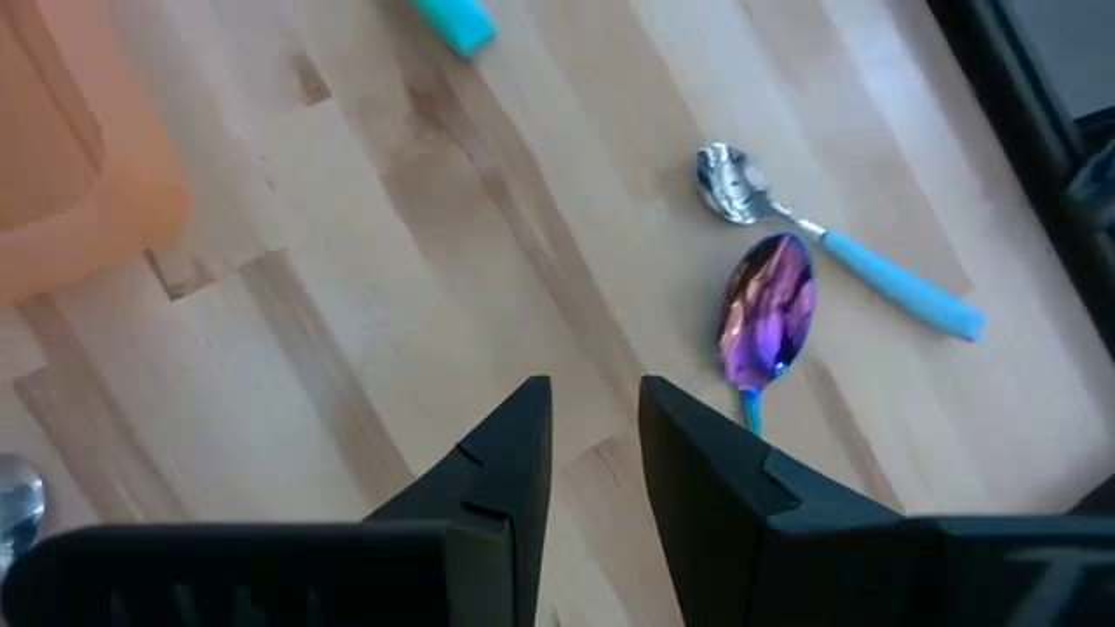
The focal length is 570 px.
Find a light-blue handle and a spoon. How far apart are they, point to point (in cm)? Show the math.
Light-blue handle: at (931, 305), depth ≈ 25.6 cm
Spoon: at (734, 188), depth ≈ 24.3 cm
Gap across the image ≈ 10.7 cm
Depth gap = 25.6 - 24.3 = 1.3 cm
Distance = sqrt(gap across the image^2 + depth gap^2) = sqrt(10.7^2 + 1.3^2) = 10.8 cm
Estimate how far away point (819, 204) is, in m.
0.259
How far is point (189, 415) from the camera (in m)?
0.205
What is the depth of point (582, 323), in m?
0.235
